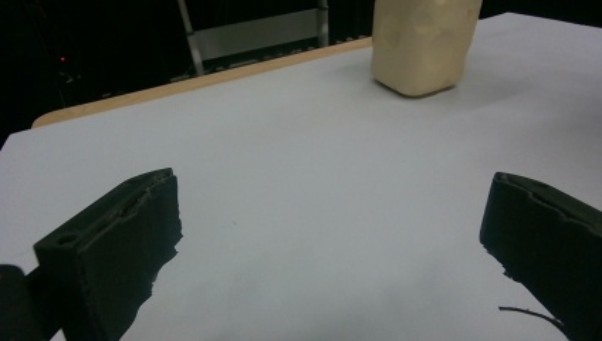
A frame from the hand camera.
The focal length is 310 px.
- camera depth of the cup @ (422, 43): 295 millimetres.
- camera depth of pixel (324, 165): 256 millimetres.
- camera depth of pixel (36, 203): 241 millimetres.
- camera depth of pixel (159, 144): 298 millimetres.
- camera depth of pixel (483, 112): 305 millimetres.
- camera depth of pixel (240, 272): 181 millimetres.
